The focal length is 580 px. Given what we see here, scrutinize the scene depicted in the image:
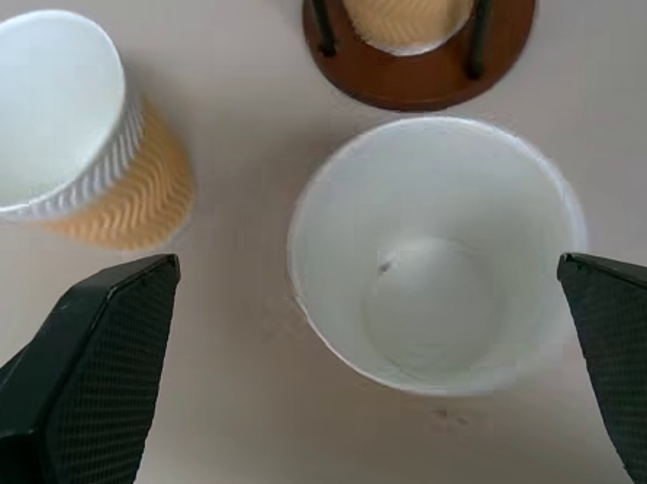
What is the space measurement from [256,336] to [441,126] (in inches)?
4.68

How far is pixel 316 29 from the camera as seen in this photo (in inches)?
10.42

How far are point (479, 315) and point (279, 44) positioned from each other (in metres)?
0.155

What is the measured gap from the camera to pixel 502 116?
0.811 feet

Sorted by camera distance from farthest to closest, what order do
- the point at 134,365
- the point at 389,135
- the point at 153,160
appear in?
the point at 153,160
the point at 389,135
the point at 134,365

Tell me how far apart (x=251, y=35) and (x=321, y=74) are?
0.139ft

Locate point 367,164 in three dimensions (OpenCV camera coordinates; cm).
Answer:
(1.3, -2.3, 16.9)

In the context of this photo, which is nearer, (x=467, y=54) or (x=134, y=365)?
(x=134, y=365)

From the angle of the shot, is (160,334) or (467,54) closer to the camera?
(160,334)

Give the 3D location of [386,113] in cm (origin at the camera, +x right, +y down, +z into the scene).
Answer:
(2.8, -5.7, 25.5)

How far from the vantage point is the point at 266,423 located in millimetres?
225

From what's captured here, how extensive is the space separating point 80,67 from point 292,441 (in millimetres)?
157

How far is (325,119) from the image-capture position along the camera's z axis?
0.258 metres

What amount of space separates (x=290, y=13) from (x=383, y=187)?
0.440 feet

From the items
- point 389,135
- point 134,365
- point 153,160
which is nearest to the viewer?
point 134,365

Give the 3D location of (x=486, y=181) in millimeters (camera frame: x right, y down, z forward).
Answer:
(50, -18, 175)

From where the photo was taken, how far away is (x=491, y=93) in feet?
0.824

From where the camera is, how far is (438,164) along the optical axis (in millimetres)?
176

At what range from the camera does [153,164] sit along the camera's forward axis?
0.209 m

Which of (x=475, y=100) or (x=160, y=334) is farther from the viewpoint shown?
(x=475, y=100)

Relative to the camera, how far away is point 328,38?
0.810ft

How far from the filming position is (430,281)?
231 millimetres

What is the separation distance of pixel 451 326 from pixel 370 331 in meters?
0.032
